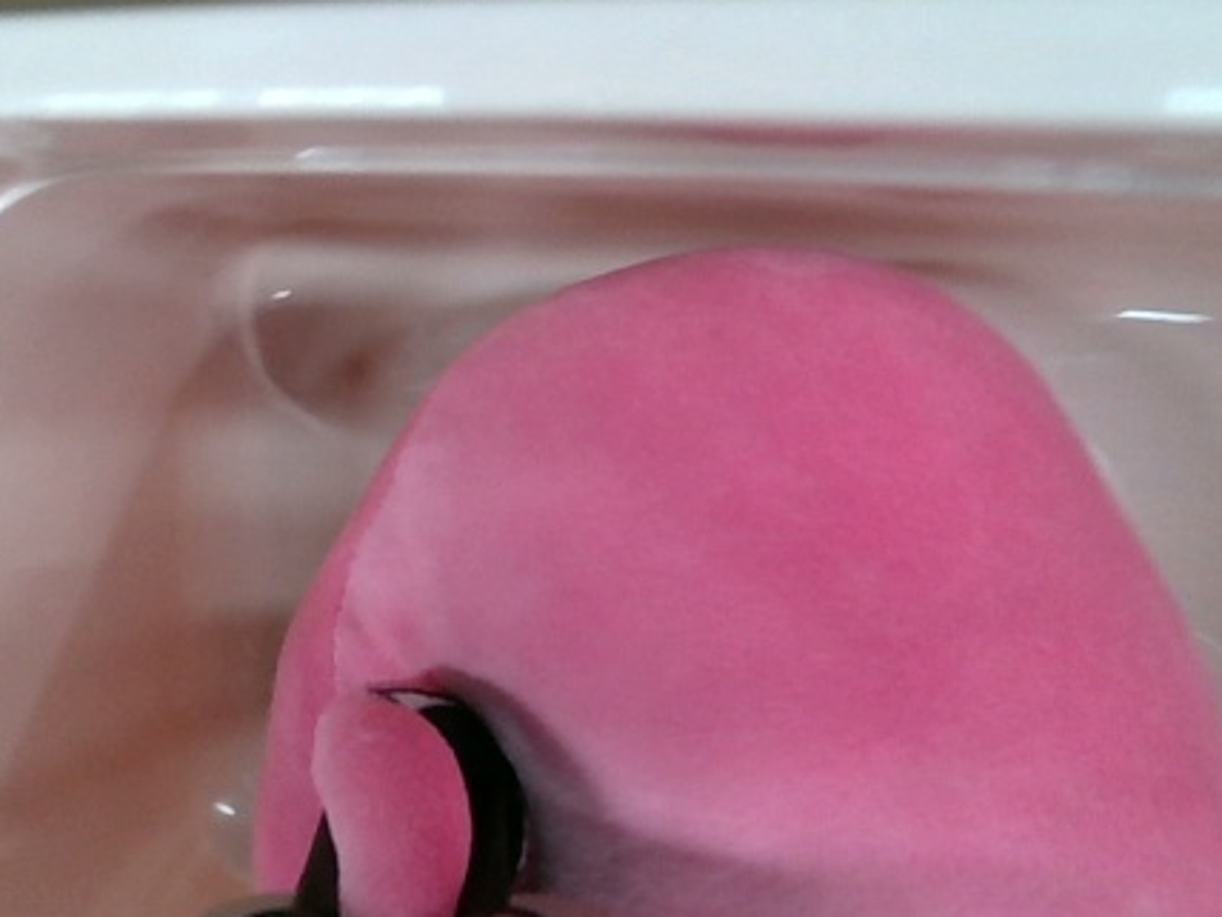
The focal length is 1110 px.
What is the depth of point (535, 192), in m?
0.245
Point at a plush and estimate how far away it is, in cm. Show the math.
Location: (803, 612)
Opposite edges: (278, 687), (1212, 687)
Span in pixels = 1212 - 278 = 934 px
Real span: about 15.7 cm
Depth = focal length * real span / span in pixels = 1110 * 15.7 / 934 = 18.7 cm
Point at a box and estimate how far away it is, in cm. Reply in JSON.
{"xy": [9, 341], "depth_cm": 21.9}
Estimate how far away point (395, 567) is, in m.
0.180
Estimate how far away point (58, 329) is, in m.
0.229
